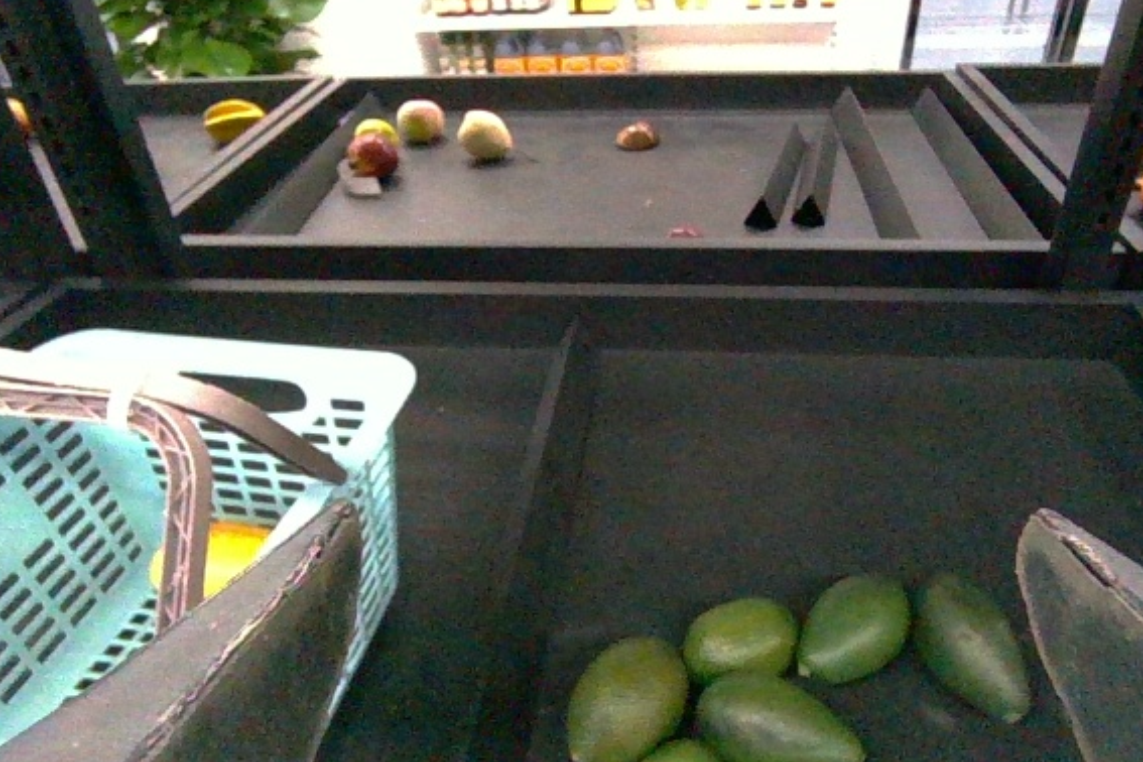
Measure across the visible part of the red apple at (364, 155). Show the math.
True span ≈ 7.8 cm
Edges: (347, 155), (398, 155)
Span in pixels = 398 − 347 = 51 px
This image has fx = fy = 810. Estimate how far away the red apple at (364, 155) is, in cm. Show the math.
Depth = focal length × true span / span in pixels = 810 × 7.8 / 51 = 123.9 cm
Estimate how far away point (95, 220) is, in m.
0.883
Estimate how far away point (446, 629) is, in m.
0.565
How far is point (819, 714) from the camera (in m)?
0.472
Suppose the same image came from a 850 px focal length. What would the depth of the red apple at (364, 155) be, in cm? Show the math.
Depth = focal length × true span / span in pixels = 850 × 7.8 / 51 = 130.0 cm
